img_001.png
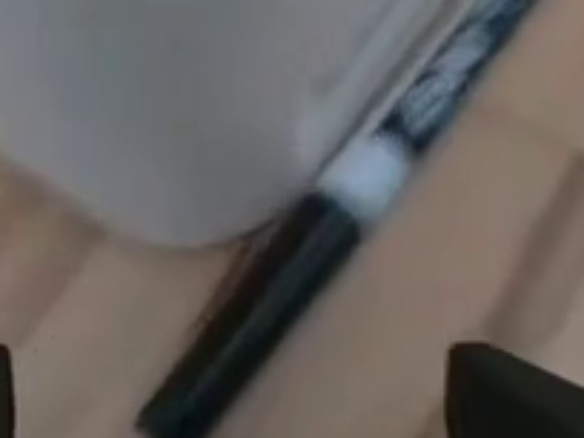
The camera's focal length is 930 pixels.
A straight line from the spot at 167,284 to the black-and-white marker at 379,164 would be 4 cm long.
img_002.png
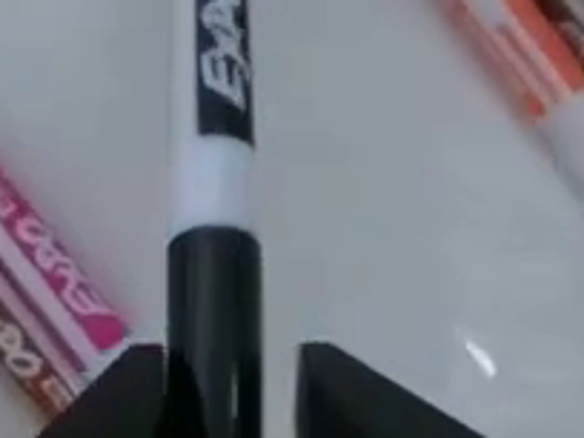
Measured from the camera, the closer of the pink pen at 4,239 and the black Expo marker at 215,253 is the black Expo marker.
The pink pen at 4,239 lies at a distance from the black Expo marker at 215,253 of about 7 cm.
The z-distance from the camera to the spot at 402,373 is 16 cm.
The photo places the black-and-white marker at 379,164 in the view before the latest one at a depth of 15 cm.
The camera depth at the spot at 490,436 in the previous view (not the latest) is 10 cm.
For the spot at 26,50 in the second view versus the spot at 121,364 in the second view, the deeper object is the spot at 26,50 in the second view.
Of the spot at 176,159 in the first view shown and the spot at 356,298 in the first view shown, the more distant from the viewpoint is the spot at 356,298 in the first view shown.
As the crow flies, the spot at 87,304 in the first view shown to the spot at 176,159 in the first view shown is 3 cm.
